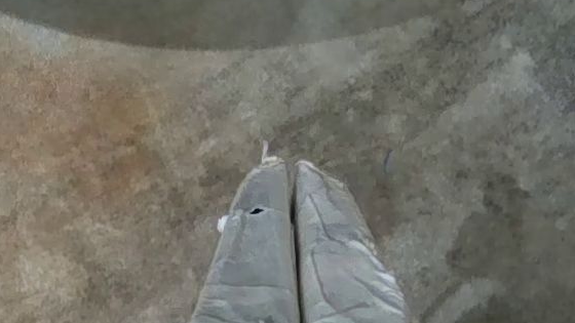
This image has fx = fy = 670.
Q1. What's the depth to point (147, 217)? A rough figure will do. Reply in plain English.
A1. The depth is 0.59 metres.

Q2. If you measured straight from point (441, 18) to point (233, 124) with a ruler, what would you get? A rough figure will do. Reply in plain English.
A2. About 0.22 metres.

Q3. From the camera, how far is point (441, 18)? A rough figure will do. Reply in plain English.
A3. About 0.65 metres from the camera.

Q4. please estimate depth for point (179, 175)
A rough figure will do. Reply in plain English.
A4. It's roughly 0.60 metres from the lens.

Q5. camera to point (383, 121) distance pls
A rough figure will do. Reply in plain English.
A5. Estimated at 0.63 metres.

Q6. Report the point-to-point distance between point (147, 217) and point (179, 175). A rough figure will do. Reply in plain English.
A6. It comes to 0.05 metres.

